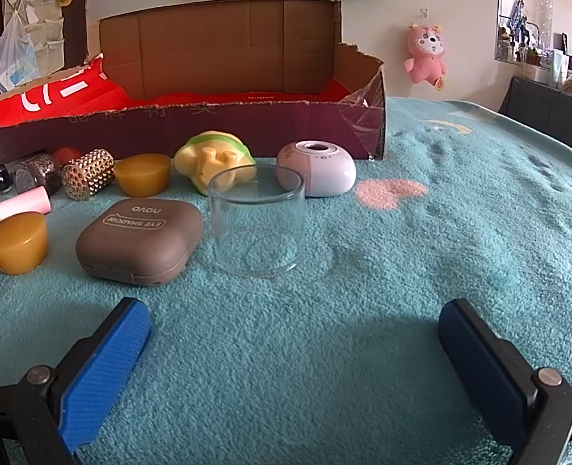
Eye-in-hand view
- I need the actual distance from the brown eyeshadow case @ (x=140, y=241) to the amber cup @ (x=15, y=243), not the on-screen one. Use cm.
- That's roughly 6.4 centimeters.
- Find the distance between the amber cup @ (x=15, y=243) and the camera. Use cm.
- 12.0 centimeters or so.
- Tell me how far into the scene the brown eyeshadow case @ (x=140, y=241) sits, measured from the camera. Use cm.
- 12.4 centimeters from the camera.
- Of the pink oval case @ (x=315, y=170) and the spot at (x=510, y=269), which is a longer way from the camera?
- That would be the pink oval case @ (x=315, y=170).
- what depth is the spot at (x=391, y=315) at
Use cm.
- I'd estimate 11.4 centimeters.
- Estimate the distance between the camera and the spot at (x=567, y=377). Use cm.
- Close to 7.8 centimeters.
- What's the length of the vector from the pink oval case @ (x=315, y=170) to the spot at (x=567, y=377) in cm?
- Around 15.3 centimeters.
